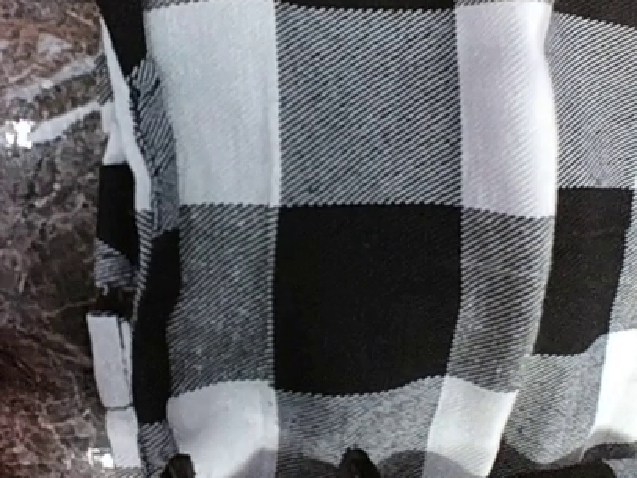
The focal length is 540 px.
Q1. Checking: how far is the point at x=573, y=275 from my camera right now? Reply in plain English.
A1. Along the camera's viewing axis, the point at x=573, y=275 is 115 millimeters out.

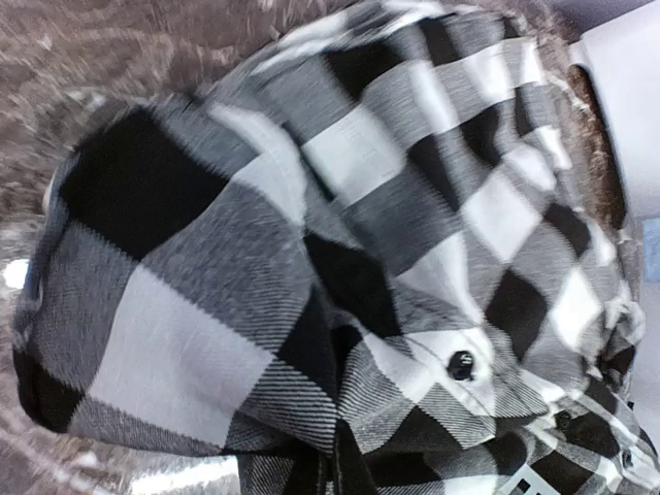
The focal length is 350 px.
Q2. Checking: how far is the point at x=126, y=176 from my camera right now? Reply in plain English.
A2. Along the camera's viewing axis, the point at x=126, y=176 is 110 millimeters out.

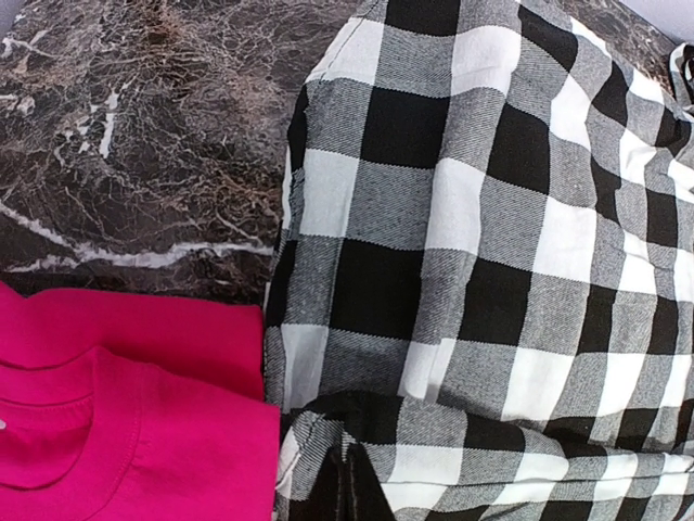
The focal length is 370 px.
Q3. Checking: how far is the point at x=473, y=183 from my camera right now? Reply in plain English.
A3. Along the camera's viewing axis, the point at x=473, y=183 is 159 millimeters out.

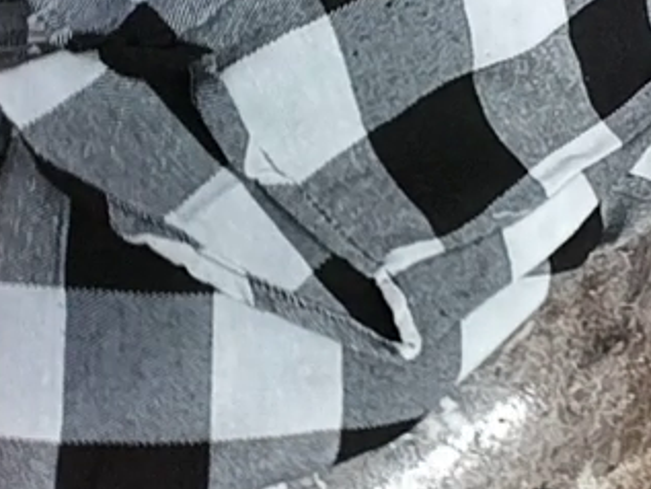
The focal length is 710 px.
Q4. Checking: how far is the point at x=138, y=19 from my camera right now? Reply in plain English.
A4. Along the camera's viewing axis, the point at x=138, y=19 is 170 millimeters out.

